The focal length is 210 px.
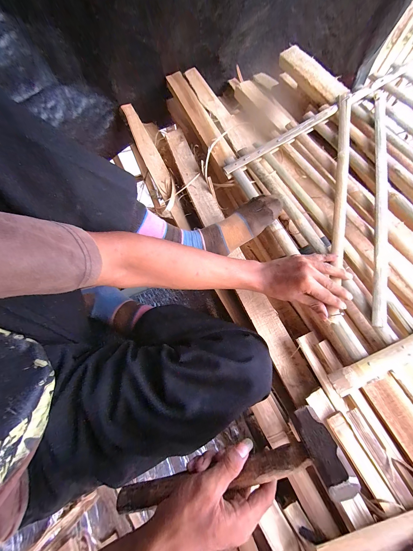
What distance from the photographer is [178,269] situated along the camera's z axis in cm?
28.6

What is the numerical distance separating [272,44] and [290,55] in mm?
167

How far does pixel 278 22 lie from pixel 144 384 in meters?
0.98

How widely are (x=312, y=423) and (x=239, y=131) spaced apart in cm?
59.2

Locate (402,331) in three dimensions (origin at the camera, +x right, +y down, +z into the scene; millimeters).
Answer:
(306, 87, 327)

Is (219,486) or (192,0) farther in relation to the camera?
(192,0)

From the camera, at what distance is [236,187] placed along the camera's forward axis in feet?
1.55

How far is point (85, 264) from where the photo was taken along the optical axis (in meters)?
0.21

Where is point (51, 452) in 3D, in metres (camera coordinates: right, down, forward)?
(-0.216, 0.248, 0.293)

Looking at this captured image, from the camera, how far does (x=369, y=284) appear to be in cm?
35.5

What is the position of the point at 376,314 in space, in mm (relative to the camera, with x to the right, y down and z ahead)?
(261, 59, 322)

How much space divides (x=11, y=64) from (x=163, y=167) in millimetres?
331

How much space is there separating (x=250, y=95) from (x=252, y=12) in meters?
0.18

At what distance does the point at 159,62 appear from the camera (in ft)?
1.82

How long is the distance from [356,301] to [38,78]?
770 mm

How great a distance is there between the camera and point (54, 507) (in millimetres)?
324

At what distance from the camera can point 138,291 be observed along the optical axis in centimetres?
53.7

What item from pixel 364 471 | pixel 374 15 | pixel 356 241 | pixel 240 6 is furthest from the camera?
pixel 374 15

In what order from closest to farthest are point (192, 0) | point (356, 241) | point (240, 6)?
point (356, 241) < point (192, 0) < point (240, 6)

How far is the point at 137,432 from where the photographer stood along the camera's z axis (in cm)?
29.3

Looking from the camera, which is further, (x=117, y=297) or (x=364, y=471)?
(x=117, y=297)

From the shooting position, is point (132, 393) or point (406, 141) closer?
point (132, 393)

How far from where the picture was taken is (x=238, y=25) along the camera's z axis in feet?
1.75
